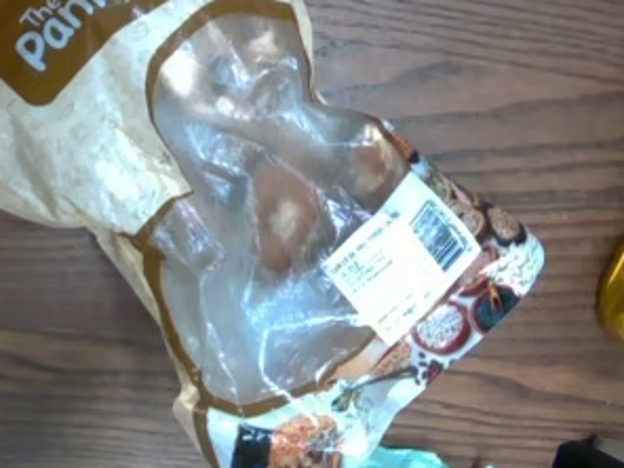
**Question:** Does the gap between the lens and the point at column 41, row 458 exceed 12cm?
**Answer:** yes

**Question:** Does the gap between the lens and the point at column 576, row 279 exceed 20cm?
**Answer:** yes

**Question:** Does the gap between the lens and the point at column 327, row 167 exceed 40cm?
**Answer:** no

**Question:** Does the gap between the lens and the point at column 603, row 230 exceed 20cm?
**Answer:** yes

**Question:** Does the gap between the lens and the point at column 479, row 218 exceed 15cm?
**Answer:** yes

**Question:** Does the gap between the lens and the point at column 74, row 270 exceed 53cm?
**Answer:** no

